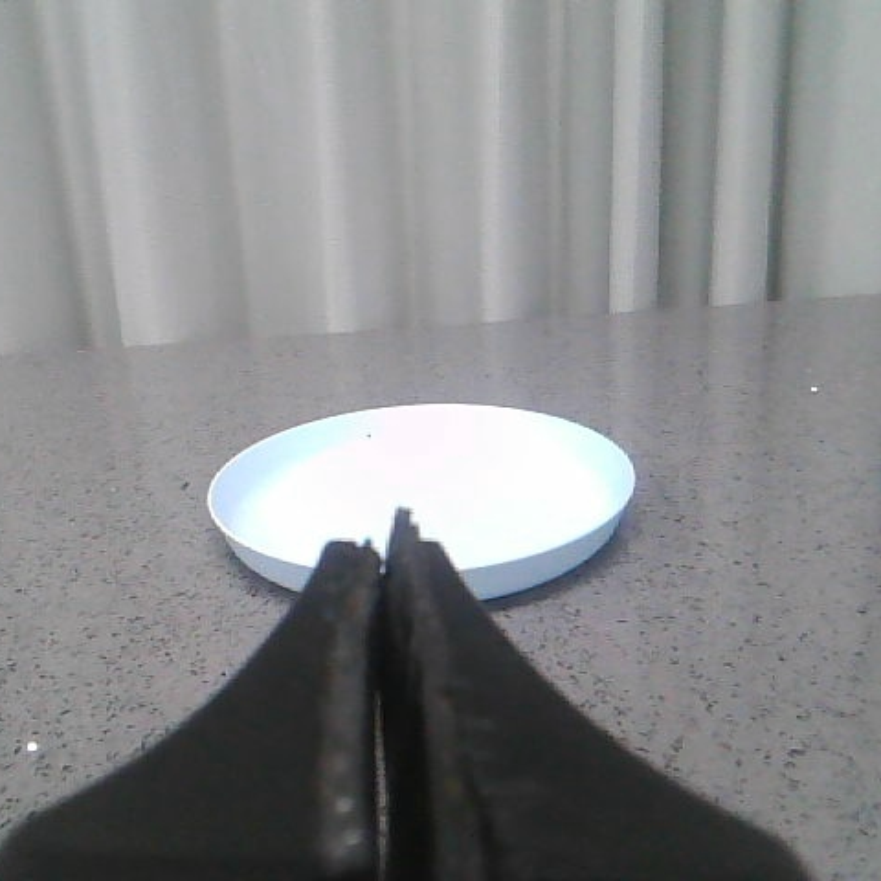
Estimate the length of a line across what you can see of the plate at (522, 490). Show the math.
Physical span ≈ 17.5 cm
Edge pixels: (210, 490), (624, 507)
Span in pixels = √((624 − 210)² + (507 − 490)²) = 414 px
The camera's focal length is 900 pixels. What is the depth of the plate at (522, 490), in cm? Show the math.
Depth = focal length × physical span / span in pixels = 900 × 17.5 / 414 = 38.0 cm
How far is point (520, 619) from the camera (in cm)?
31.5
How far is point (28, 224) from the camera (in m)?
0.730
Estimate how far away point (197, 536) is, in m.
0.396
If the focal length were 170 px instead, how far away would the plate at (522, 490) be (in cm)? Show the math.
Depth = focal length × physical span / span in pixels = 170 × 17.5 / 414 = 7.2 cm
